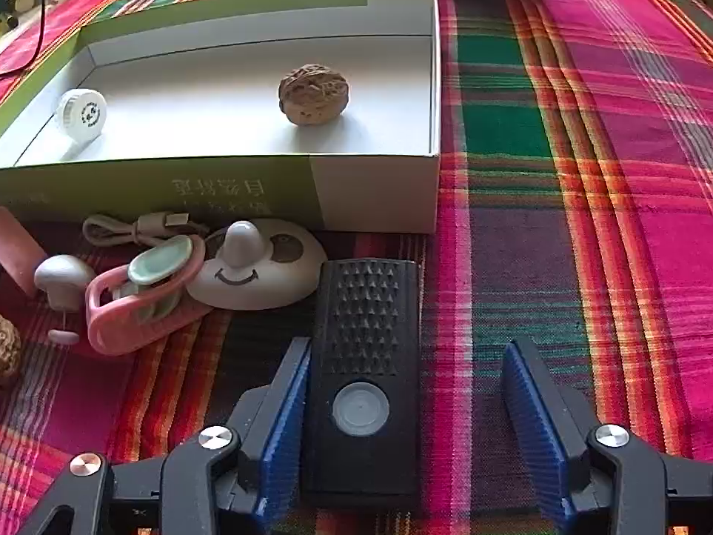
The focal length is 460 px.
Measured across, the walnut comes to 30mm.
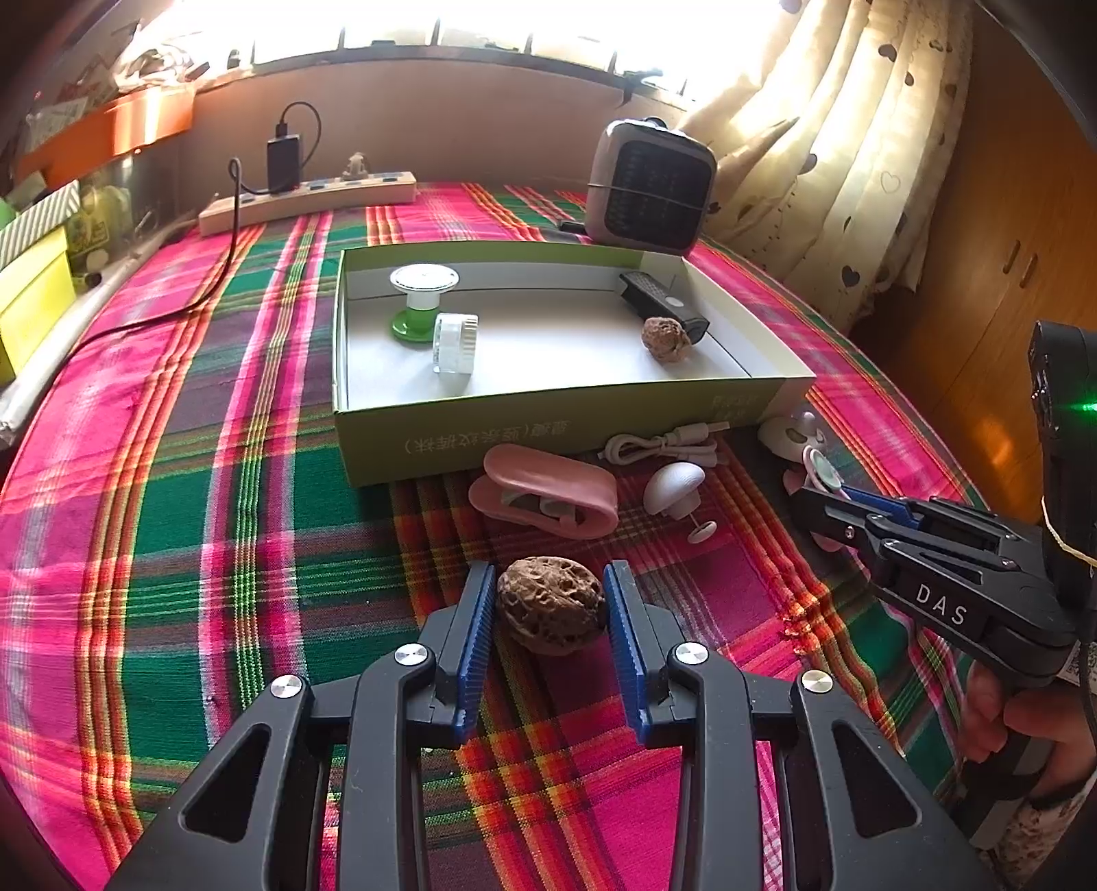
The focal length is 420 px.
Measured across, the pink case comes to 25mm.
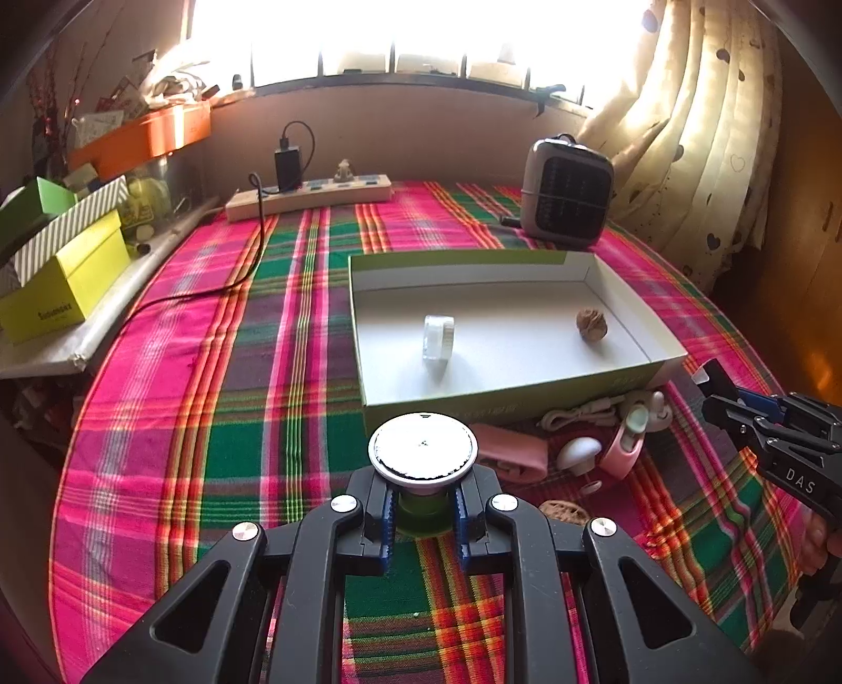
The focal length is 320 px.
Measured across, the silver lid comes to 33mm.
